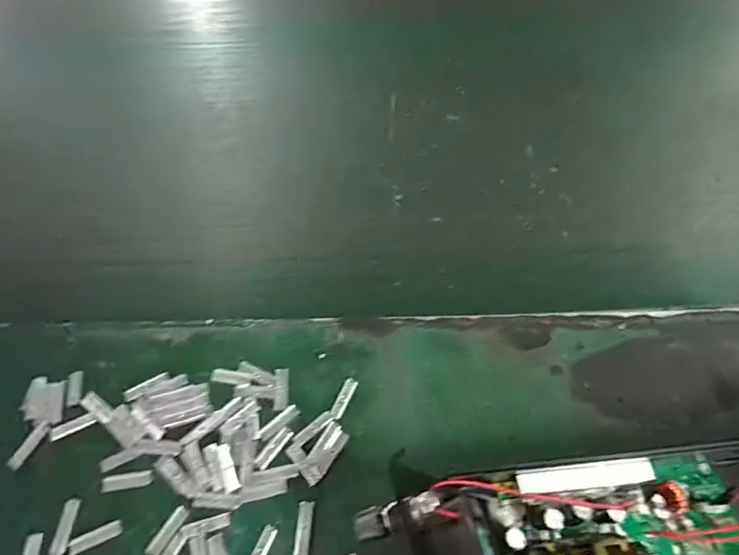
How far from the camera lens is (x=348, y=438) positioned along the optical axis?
34.0 cm

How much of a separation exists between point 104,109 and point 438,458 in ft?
4.095

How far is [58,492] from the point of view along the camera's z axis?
1.075 feet

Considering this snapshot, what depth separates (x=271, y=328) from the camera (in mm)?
384

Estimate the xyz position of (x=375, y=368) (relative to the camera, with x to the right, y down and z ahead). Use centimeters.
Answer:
(0.4, 6.8, 36.3)

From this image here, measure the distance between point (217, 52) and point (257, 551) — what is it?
1.270 meters

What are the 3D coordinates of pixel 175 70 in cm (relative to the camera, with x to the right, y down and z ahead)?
(-51.1, -54.6, 125.5)

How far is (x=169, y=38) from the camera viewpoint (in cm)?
125.2

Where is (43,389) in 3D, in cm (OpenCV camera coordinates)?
(-23.9, 8.2, 35.2)

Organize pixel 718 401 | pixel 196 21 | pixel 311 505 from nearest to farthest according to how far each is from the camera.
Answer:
pixel 311 505 < pixel 718 401 < pixel 196 21

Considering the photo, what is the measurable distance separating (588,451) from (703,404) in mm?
95

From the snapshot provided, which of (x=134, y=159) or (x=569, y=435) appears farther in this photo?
(x=134, y=159)

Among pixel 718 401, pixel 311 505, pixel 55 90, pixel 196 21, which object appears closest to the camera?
pixel 311 505

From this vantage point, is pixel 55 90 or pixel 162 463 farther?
pixel 55 90

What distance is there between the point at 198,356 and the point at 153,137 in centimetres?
105.6

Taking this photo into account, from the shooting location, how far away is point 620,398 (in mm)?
362

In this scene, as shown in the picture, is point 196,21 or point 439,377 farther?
point 196,21

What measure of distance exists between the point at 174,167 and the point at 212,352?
1.007 meters

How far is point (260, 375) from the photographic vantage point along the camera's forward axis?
36.1cm

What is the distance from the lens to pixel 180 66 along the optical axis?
1253mm

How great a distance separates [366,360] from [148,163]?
1.067m

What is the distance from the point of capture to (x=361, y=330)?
0.380 m

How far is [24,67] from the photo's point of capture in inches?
44.80
